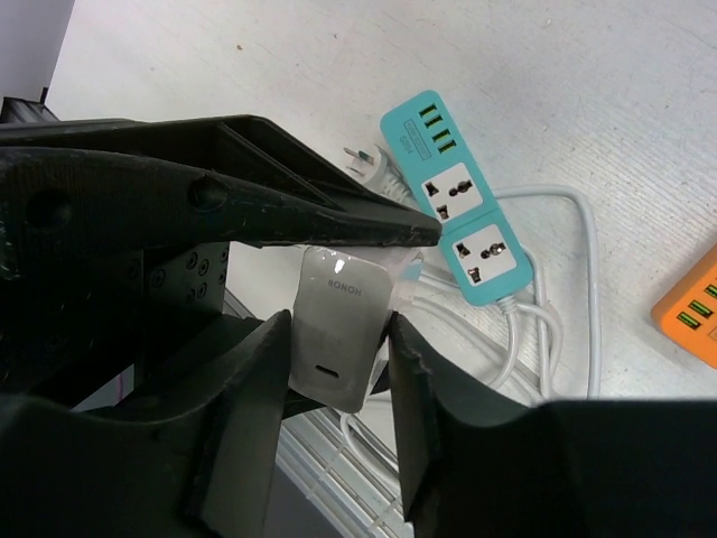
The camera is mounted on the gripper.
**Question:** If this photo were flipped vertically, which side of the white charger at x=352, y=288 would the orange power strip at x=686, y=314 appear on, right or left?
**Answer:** Right

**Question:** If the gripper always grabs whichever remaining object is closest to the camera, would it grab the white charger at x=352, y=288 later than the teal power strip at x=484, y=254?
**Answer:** No

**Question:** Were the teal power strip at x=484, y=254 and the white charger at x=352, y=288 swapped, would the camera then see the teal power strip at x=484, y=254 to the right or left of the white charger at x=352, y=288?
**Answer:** Left

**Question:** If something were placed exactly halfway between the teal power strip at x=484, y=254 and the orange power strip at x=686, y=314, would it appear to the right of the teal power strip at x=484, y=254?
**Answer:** Yes

